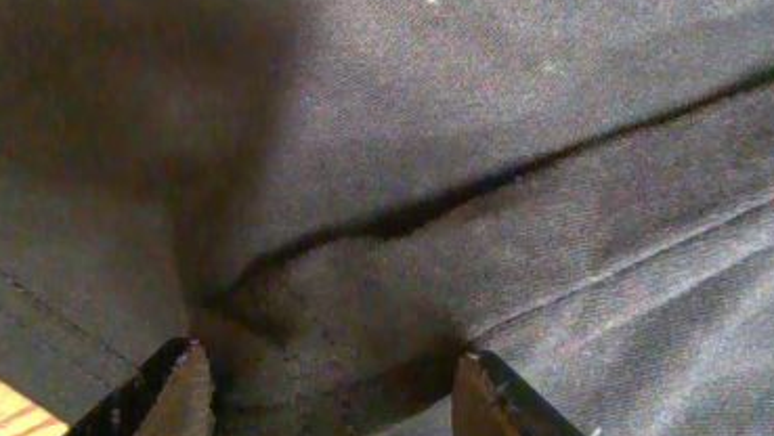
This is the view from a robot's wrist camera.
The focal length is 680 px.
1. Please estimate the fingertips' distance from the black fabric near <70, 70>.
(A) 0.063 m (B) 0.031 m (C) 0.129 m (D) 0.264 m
A
